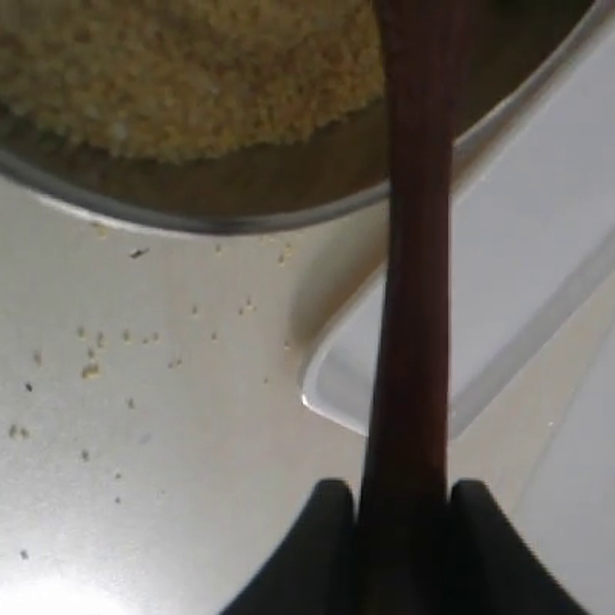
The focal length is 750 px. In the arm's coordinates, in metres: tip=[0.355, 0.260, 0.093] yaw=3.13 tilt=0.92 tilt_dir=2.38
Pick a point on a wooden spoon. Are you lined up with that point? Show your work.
Wooden spoon: at (426, 31)
Going straight down, the gripper lands at: (73, 200)
Gap right in the image: about 0.035 m
Gap up in the image: about 0.057 m
Image right, in the arm's axes = (cos(yaw), sin(yaw)) = (cos(3.13), sin(3.13)) = (-1.000, 0.012)
Image up, in the arm's axes = (-sin(yaw), cos(yaw)) = (-0.012, -1.000)
Move = gap right * image right + gap up * image up = 0.035 * (-1.000, 0.012) + 0.057 * (-0.012, -1.000) = (-0.036, -0.057) m
New position = tip + move = (0.355, 0.260) + (-0.036, -0.057) = (0.319, 0.203) m
Distance to move = sqrt((-0.036)^2 + (-0.057)^2) = 0.067 m
Lined up (within 0.02 m)? 0.067 >= 0.02, so no
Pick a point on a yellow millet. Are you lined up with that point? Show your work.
Yellow millet: at (159, 80)
Going straight down, the gripper lands at: (73, 200)
Gap right in the image: about 0.003 m
Gap up in the image: about 0.056 m
Image right, in the arm's axes = (cos(yaw), sin(yaw)) = (cos(3.13), sin(3.13)) = (-1.000, 0.012)
Image up, in the arm's axes = (-sin(yaw), cos(yaw)) = (-0.012, -1.000)
Move = gap right * image right + gap up * image up = 0.003 * (-1.000, 0.012) + 0.056 * (-0.012, -1.000) = (-0.004, -0.056) m
New position = tip + move = (0.355, 0.260) + (-0.004, -0.056) = (0.351, 0.204) m
Distance to move = sqrt((-0.004)^2 + (-0.056)^2) = 0.056 m
Lined up (within 0.02 m)? 0.056 >= 0.02, so no
